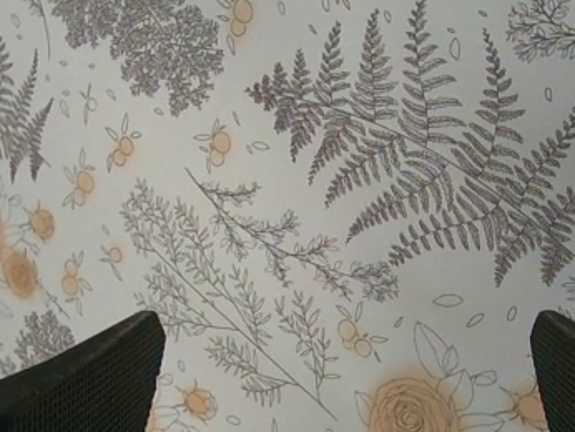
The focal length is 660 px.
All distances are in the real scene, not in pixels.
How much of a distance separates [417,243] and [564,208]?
0.060 m

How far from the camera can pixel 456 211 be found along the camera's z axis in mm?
255

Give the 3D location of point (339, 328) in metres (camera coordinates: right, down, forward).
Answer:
(0.023, 0.050, 0.289)

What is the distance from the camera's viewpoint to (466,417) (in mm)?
261

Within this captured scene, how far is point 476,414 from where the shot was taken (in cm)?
25.9

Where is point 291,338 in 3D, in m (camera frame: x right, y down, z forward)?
(0.002, 0.057, 0.303)

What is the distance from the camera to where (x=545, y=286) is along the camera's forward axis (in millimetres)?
238

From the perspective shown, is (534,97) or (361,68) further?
(361,68)

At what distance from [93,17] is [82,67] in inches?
1.04

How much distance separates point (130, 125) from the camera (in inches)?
13.47

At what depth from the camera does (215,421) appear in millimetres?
333

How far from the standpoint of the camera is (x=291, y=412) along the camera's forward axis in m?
0.308

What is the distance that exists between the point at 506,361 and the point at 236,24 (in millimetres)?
187

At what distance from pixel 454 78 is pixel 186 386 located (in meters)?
0.204

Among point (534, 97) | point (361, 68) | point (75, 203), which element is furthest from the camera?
point (75, 203)

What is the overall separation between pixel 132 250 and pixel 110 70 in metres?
0.092

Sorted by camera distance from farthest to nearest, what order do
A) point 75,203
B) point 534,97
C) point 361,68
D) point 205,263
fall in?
point 75,203
point 205,263
point 361,68
point 534,97

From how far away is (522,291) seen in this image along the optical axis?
9.58 inches

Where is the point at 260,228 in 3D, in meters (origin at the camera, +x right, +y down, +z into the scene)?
(-0.012, 0.006, 0.306)

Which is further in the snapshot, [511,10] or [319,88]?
[319,88]

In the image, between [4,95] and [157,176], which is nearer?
[157,176]

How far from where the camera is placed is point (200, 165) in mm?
321

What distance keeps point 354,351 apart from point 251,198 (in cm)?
8.4
